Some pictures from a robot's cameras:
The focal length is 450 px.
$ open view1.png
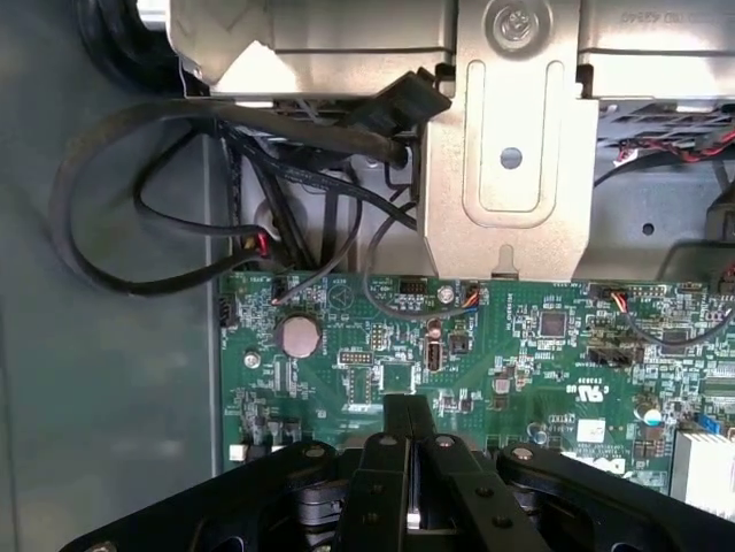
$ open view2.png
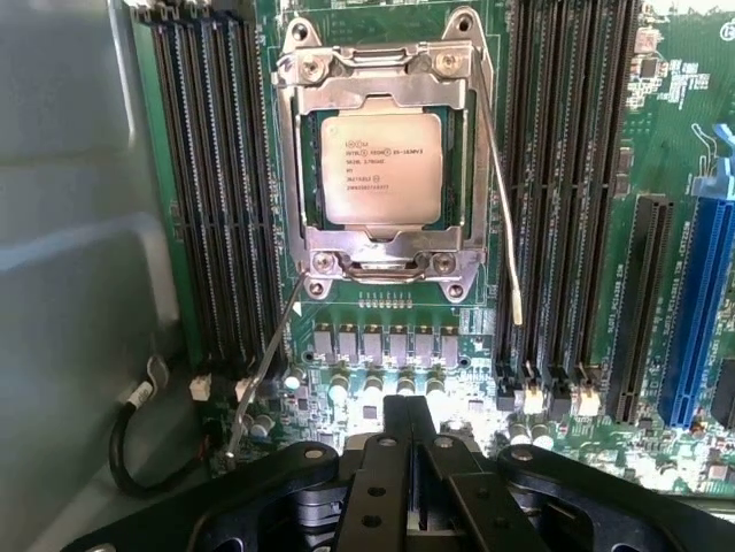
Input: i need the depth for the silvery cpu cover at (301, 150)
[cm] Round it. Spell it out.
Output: sixteen centimetres
